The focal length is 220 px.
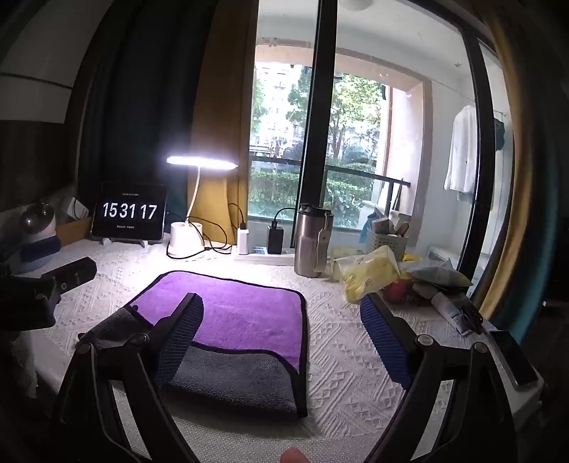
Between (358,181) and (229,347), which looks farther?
(358,181)

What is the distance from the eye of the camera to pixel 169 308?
0.314 meters

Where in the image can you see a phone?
[512,359]

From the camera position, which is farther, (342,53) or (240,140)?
(342,53)

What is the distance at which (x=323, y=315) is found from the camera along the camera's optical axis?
1.193 feet

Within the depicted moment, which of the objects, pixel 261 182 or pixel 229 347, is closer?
pixel 229 347

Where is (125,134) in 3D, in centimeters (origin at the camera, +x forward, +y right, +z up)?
(53.3, -51.1, 32.6)

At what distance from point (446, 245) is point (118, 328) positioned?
2778 millimetres

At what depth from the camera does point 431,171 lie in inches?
73.14

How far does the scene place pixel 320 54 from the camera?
1.879 ft

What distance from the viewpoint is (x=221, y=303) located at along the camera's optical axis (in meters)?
0.359

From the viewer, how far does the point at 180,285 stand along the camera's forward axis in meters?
0.392

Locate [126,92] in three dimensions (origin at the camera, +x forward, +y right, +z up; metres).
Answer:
(0.479, -0.516, 0.470)

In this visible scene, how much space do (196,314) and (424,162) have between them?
2.455m

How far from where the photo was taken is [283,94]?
4.924ft

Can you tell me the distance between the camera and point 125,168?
57.1 centimetres

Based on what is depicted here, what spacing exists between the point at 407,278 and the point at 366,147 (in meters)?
2.447

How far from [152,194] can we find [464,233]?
2625 millimetres
